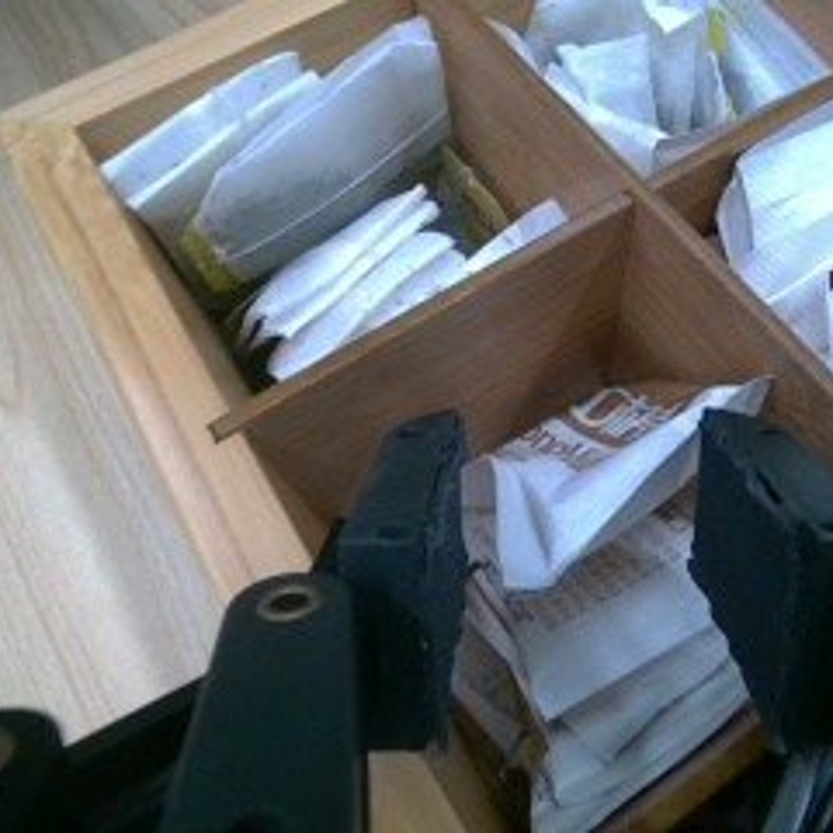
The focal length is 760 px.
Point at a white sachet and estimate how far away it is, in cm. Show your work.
Position in the image: (574, 480)
Endpoints: (498, 530), (766, 384)
Size in the image = sqrt((766 - 498)**2 + (530 - 384)**2) = 305 px
Physical size ~ 4.5 cm
Depth = focal length * physical size / size in the image = 760 * 4.5 / 305 = 11.2 cm
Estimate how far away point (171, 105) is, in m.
0.133
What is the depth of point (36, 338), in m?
0.200
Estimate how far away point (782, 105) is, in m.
0.123
